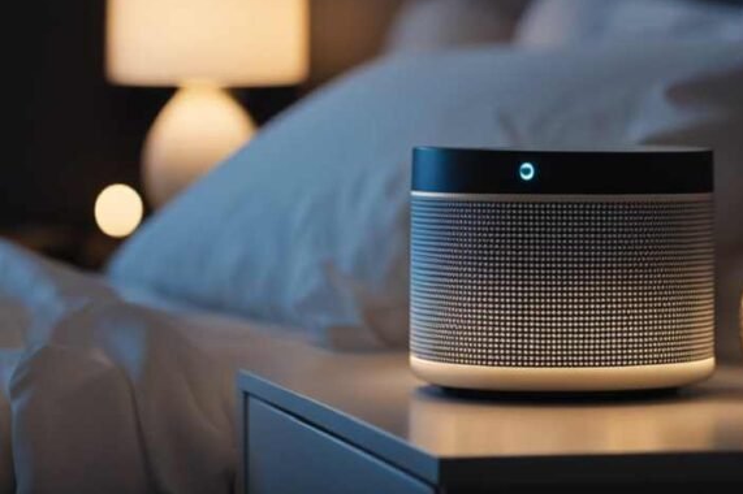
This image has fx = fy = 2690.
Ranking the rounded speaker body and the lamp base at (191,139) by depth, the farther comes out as the lamp base.
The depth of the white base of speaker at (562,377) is 1.5 metres.
